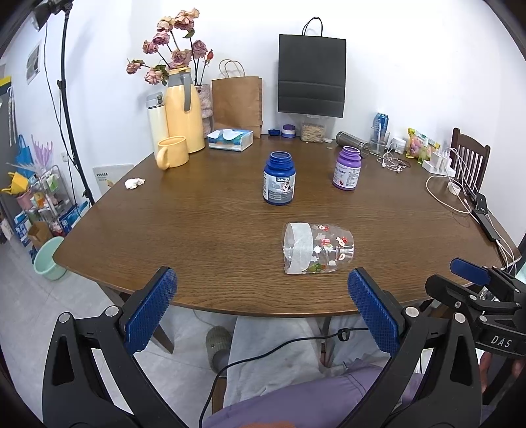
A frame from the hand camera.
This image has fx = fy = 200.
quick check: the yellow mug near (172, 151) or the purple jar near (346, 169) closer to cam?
It looks like the purple jar is nearer.
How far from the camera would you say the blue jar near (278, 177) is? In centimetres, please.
I'd estimate 37.2 cm.
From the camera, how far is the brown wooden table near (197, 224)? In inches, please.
14.2 in from the camera.
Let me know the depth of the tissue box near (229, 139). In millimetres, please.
620 mm.
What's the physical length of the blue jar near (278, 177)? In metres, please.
close to 0.108 m
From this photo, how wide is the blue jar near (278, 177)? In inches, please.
Approximately 2.4 in.
